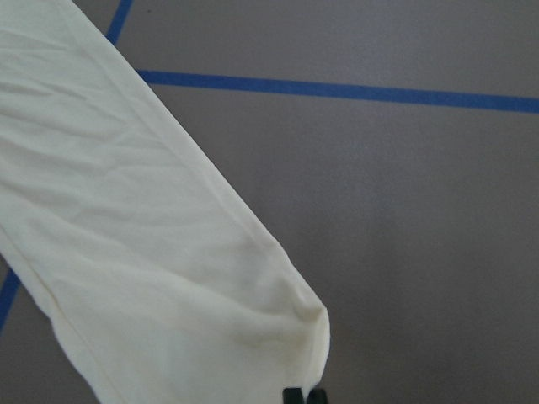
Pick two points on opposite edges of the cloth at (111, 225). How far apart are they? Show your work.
True size ≈ 12.1 cm
Edges: (27, 287), (206, 157)
Size in the image = √((206 − 27)² + (287 − 157)²) = 221 px
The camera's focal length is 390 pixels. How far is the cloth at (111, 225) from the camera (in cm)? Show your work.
Depth = focal length × true size / size in the image = 390 × 12.1 / 221 = 21.4 cm
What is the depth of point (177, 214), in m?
0.219
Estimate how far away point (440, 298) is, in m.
0.189
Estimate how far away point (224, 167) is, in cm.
22.7
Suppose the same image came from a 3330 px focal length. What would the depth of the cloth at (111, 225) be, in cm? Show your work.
Depth = focal length × true size / size in the image = 3330 × 12.1 / 221 = 182.3 cm
